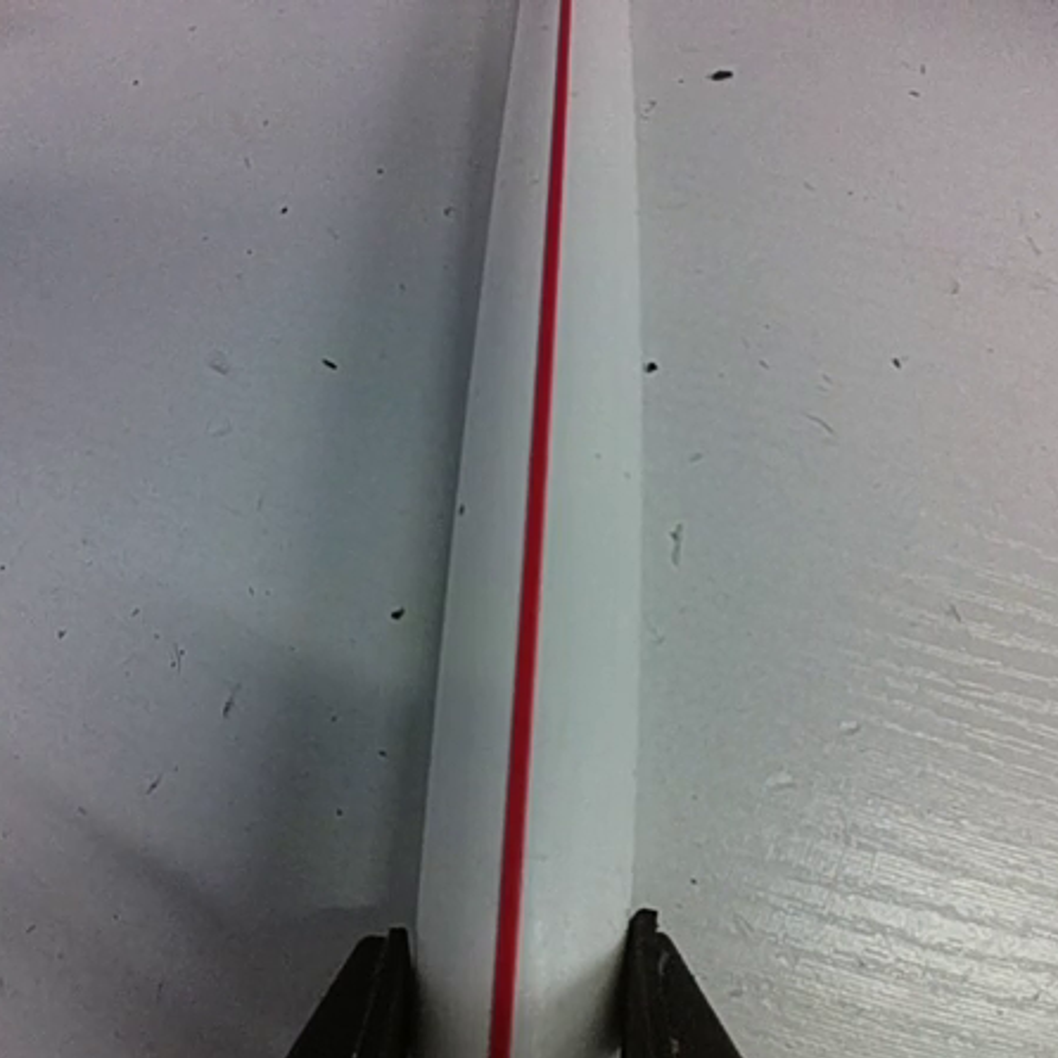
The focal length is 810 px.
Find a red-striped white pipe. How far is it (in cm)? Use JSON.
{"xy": [525, 900], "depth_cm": 9.2}
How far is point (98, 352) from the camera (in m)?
0.153
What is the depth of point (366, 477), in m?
0.130
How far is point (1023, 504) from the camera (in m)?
0.112
